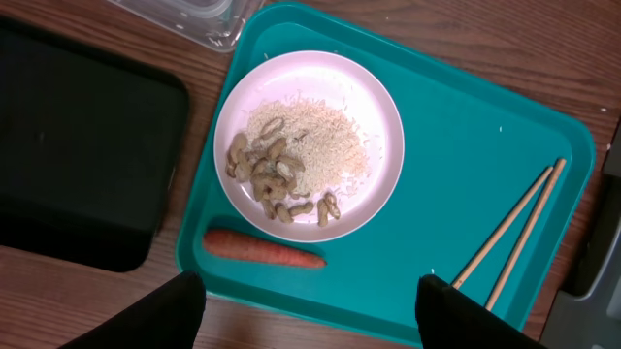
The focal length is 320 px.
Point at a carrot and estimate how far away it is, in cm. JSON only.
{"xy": [227, 243], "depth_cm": 30.6}
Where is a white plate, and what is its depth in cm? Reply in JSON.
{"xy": [309, 74], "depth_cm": 30.8}
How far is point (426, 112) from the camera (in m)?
0.335
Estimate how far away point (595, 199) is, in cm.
38.0
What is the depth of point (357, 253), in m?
0.350
